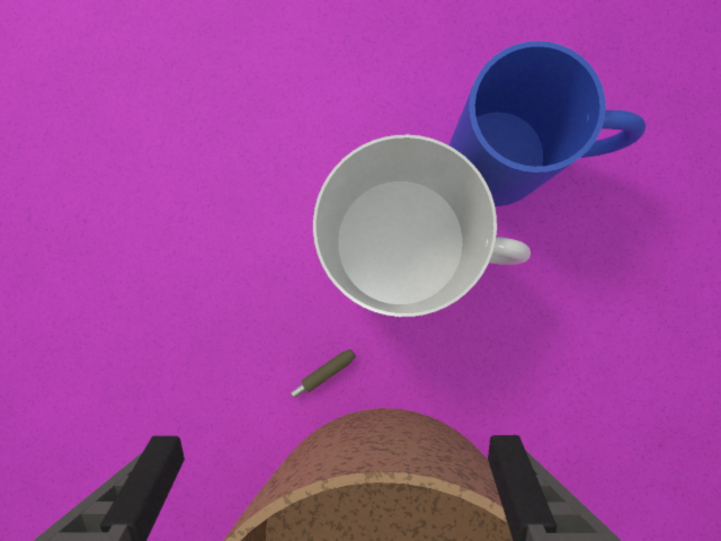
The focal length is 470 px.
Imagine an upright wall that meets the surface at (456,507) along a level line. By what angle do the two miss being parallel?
About 90 deg
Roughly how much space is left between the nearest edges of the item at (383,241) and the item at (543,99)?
About 0.8 centimetres
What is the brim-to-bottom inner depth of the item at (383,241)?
About 8.3 centimetres
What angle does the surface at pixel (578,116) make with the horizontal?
About 90 deg
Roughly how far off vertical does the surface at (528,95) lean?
About 0 deg
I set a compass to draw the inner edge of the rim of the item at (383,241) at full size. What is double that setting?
About 9.4 centimetres
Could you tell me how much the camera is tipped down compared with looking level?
About 86 deg
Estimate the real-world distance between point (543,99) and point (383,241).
About 13.5 centimetres
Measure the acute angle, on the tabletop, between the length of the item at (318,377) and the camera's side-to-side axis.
About 35 deg
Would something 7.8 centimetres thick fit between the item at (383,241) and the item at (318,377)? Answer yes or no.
No
